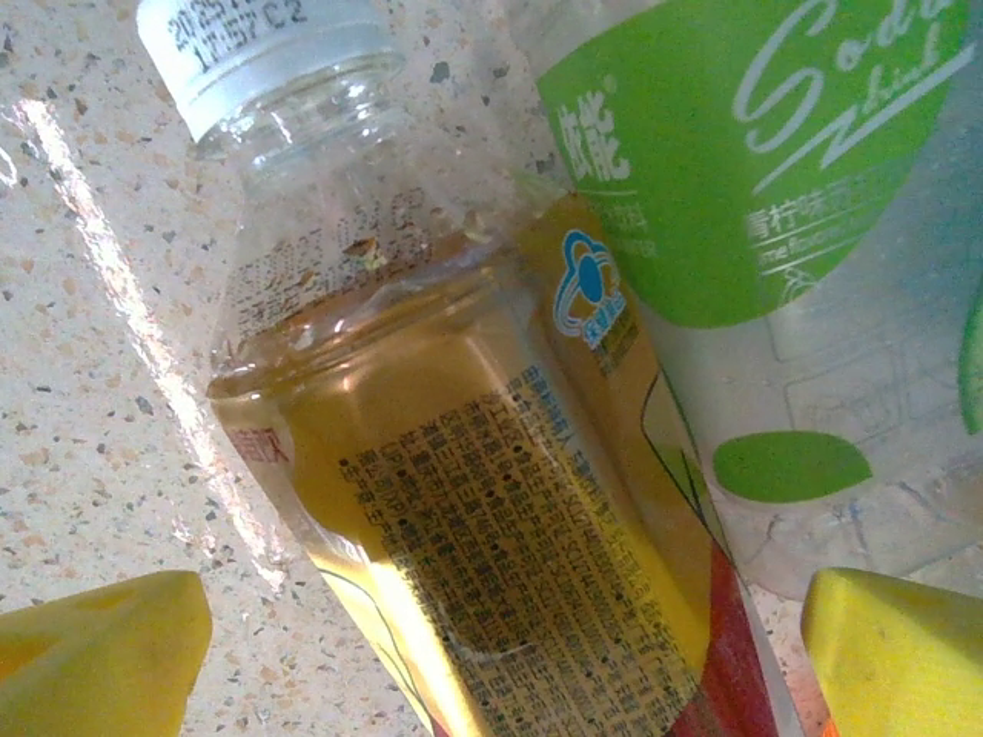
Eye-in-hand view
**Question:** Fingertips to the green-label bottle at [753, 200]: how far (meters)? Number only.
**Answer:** 0.07

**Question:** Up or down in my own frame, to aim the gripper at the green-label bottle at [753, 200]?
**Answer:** up

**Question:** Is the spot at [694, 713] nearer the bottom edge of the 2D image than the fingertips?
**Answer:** yes

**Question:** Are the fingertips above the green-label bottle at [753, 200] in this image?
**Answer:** no

